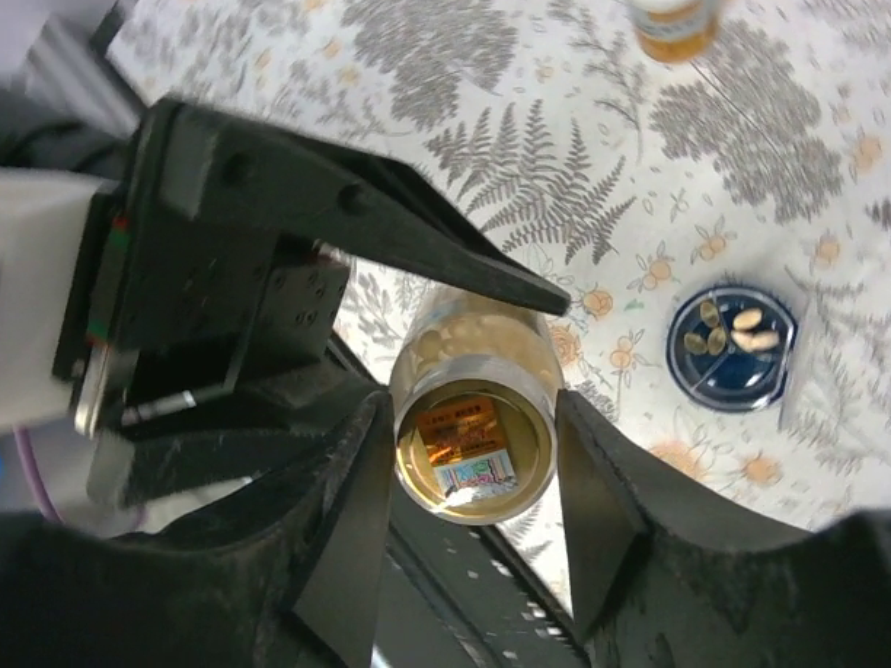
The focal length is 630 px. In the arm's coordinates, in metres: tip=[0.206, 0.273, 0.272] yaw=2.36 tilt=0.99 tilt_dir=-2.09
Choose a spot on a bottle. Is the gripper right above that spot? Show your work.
Bottle: pixel (475, 384)
Going straight down, the gripper lands at: (475, 403)
Gap right in the picture ~ 0.001 m
Gap up in the picture ~ 0.004 m
Picture right, in the arm's axes = (cos(yaw), sin(yaw)) = (cos(2.36), sin(2.36)) = (-0.710, 0.704)
Picture up, in the arm's axes = (-sin(yaw), cos(yaw)) = (-0.704, -0.710)
Move = gap right * picture right + gap up * picture up = 0.001 * (-0.710, 0.704) + 0.004 * (-0.704, -0.710) = (-0.004, -0.002) m
Goal = tip + move = (0.206, 0.273) + (-0.004, -0.002) = (0.202, 0.271) m
Length of the move = sqrt((-0.004)**2 + (-0.002)**2) = 0.004 m
Lined up (within 0.02 m)? 0.004 < 0.02, so yes
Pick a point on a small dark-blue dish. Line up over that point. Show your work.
Small dark-blue dish: pixel (728, 363)
Going straight down, the gripper lands at: (475, 403)
Gap right in the picture ~ 0.054 m
Gap up in the picture ~ 0.011 m
Picture right, in the arm's axes = (cos(yaw), sin(yaw)) = (cos(2.36), sin(2.36)) = (-0.710, 0.704)
Picture up, in the arm's axes = (-sin(yaw), cos(yaw)) = (-0.704, -0.710)
Move = gap right * picture right + gap up * picture up = 0.054 * (-0.710, 0.704) + 0.011 * (-0.704, -0.710) = (-0.046, 0.030) m
Goal = tip + move = (0.206, 0.273) + (-0.046, 0.030) = (0.160, 0.303) m
Length of the move = sqrt((-0.046)**2 + 0.030**2) = 0.055 m
Lined up already (within 0.02 m)? 0.055 >= 0.02, so no
